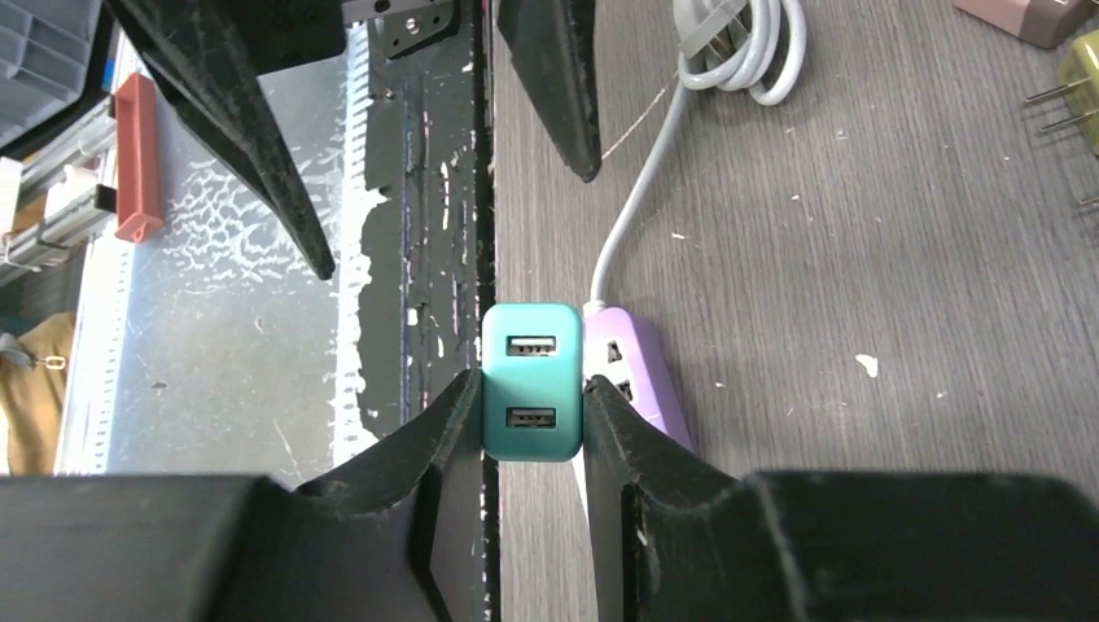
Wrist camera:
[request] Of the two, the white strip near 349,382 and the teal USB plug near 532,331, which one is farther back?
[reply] The white strip
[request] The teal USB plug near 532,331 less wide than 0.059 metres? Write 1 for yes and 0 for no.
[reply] 1
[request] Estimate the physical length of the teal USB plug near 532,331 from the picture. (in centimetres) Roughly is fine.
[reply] Approx. 4 centimetres
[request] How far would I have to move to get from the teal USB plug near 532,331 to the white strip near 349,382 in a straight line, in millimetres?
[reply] Approx. 287 millimetres
